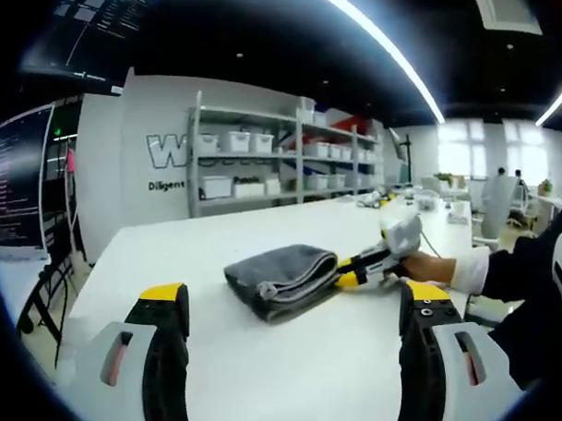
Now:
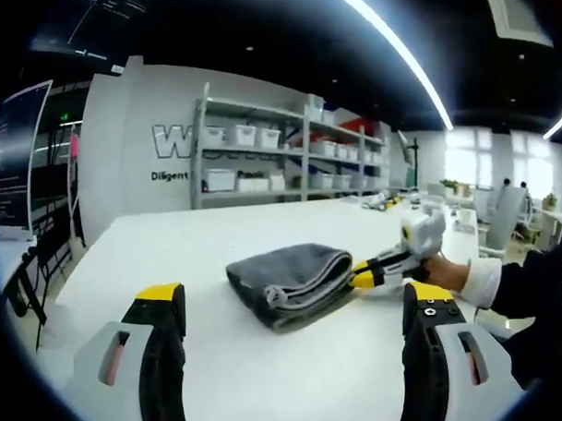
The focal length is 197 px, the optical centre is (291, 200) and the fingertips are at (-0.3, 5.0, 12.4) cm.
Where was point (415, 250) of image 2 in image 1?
[393, 250]
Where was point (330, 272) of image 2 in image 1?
[317, 270]
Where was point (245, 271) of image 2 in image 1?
[241, 272]
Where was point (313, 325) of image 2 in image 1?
[303, 315]
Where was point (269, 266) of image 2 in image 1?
[262, 266]
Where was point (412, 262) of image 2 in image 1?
[391, 261]
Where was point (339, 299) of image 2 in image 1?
[325, 295]
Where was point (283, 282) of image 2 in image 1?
[275, 278]
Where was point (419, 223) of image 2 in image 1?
[394, 226]
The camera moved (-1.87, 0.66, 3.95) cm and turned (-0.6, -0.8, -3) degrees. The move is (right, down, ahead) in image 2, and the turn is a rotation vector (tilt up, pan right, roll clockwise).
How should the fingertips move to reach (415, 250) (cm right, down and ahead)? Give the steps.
Same point in image 1: (393, 250)
Lens distortion: too large to triangulate
Depth ~ 26.5 cm
Right of the camera ~ 20.2 cm
Down from the camera ~ 8.2 cm
Offset = (right, down, depth) - fingertips = (20.2, 8.2, 26.5) - (-0.3, 5.0, 12.4) = (20.5, 3.2, 14.1) cm
Would the fingertips close on that exact spot? no
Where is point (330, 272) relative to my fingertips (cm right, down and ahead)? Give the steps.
Same point in image 1: (317, 270)
Lens distortion: too large to triangulate
Depth ~ 30.1 cm
Right of the camera ~ 6.4 cm
Down from the camera ~ 11.9 cm
Offset = (right, down, depth) - fingertips = (6.4, 11.9, 30.1) - (-0.3, 5.0, 12.4) = (6.7, 6.9, 17.7) cm
Would the fingertips close on that exact spot? no
